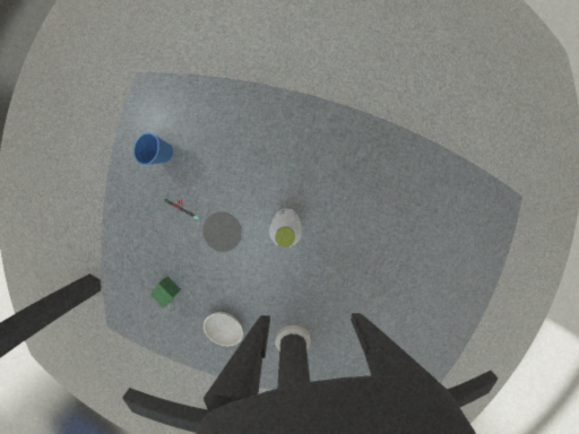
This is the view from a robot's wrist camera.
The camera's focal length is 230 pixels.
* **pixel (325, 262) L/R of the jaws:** right
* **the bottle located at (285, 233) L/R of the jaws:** left
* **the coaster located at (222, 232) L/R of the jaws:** left
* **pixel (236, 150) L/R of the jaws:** left
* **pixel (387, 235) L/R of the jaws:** right
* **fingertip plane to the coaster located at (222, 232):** 15 inches
